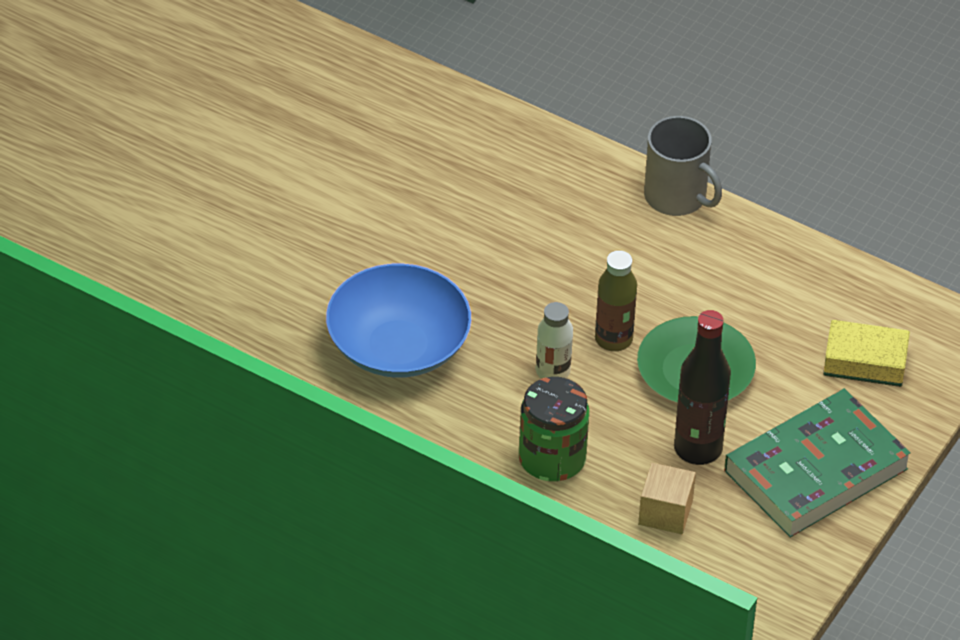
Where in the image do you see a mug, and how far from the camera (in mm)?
(679, 167), 5205 mm

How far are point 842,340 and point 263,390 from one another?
79.9 centimetres

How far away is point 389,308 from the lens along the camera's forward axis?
5143 millimetres

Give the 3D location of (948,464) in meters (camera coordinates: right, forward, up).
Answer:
(0.704, 6.210, -0.217)

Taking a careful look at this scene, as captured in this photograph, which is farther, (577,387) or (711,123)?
(711,123)

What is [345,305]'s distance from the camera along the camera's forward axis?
511.7cm

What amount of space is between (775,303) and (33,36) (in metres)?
1.061

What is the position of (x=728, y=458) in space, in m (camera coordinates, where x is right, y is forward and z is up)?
(0.299, 4.972, -0.167)

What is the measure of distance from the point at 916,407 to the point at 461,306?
57.3cm

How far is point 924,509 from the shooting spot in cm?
615.1

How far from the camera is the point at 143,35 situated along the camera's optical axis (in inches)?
215.19

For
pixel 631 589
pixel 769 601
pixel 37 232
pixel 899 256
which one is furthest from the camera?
pixel 899 256

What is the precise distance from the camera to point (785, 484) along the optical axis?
16.204 feet

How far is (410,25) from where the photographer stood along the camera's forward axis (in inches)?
268.11

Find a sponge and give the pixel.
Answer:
(866, 353)

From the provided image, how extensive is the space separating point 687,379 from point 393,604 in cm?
43.9

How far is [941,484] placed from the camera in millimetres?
6184

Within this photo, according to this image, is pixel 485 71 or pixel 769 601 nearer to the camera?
pixel 769 601

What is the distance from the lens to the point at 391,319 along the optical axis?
513.6 centimetres
